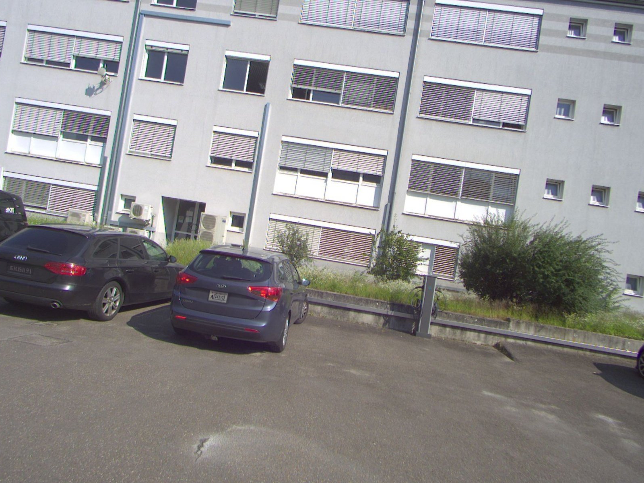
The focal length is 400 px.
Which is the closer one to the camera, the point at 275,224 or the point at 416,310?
the point at 416,310

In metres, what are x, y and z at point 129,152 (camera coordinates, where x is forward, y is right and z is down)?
(16.30, -8.02, -3.57)

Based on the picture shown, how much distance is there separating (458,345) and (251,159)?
10631mm

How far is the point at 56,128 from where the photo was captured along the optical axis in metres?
16.4

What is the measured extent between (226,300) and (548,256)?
879cm

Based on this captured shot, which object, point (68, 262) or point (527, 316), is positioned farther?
point (527, 316)

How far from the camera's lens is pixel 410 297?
10608mm

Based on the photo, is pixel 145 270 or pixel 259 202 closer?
pixel 145 270

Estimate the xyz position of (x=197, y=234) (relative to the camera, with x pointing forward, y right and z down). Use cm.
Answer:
(1772, -564, -33)

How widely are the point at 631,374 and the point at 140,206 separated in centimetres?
1603

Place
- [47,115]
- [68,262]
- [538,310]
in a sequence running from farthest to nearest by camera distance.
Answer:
[47,115] > [538,310] > [68,262]

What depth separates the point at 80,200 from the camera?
16.3 metres

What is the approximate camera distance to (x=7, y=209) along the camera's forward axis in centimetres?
916

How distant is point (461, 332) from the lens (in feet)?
33.4

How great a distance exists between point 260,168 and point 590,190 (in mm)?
12769

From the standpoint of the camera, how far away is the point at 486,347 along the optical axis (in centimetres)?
985

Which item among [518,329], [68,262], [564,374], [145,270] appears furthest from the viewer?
[518,329]

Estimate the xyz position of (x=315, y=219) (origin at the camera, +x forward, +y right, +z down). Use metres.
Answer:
(16.00, -0.27, -0.83)

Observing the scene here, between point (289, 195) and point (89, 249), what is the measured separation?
1065 cm

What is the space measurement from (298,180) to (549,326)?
393 inches

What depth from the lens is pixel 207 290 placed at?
5487 mm

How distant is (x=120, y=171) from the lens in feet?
53.0

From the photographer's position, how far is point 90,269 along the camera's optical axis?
19.0 feet
